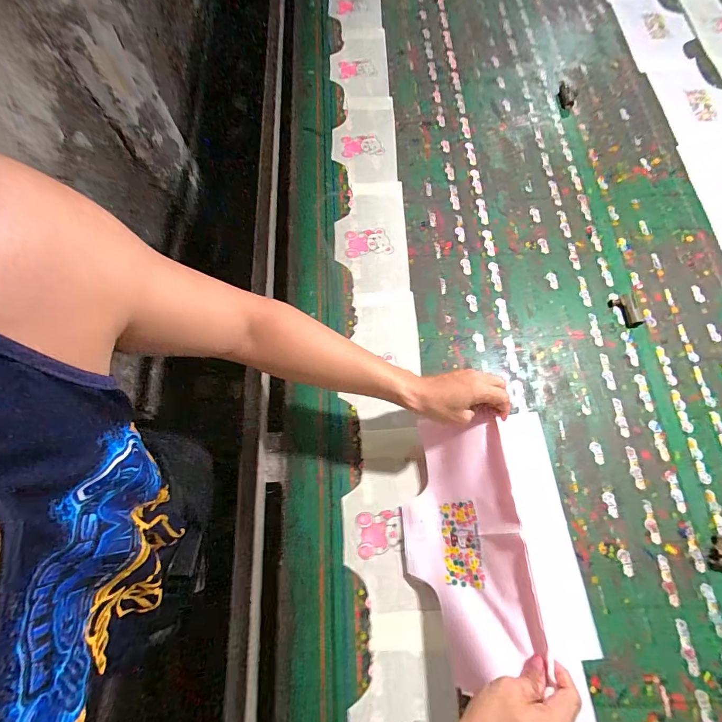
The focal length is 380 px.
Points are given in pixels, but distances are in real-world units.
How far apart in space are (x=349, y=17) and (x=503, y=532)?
1.17 m

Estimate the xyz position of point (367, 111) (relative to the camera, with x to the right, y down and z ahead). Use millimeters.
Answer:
(13, -550, 845)

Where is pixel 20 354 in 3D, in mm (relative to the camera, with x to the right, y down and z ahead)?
(-179, -3, 202)

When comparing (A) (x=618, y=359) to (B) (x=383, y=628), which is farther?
(A) (x=618, y=359)

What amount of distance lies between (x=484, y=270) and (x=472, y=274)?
0.03 meters

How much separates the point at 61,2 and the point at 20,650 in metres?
1.14

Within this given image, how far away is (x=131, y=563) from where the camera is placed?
34.1 centimetres

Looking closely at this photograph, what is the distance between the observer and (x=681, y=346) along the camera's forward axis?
0.64m

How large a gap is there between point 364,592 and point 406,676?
0.348ft

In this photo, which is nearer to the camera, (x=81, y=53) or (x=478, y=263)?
(x=478, y=263)

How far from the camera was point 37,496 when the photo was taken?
0.736 feet

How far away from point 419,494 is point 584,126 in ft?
2.78

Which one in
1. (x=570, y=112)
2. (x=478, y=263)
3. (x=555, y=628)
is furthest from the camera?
(x=570, y=112)

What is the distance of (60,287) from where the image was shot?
212 millimetres

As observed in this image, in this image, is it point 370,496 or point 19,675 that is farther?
point 370,496

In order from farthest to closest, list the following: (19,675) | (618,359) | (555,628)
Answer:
1. (618,359)
2. (555,628)
3. (19,675)

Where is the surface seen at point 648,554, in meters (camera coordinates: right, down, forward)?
(0.401, 0.270, 0.525)

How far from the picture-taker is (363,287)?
69.0 cm

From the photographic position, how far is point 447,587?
1.592 ft

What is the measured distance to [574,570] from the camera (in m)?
0.52

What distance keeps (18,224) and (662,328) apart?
0.82m

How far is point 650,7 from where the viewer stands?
36.98 inches

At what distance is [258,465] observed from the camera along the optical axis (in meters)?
0.59
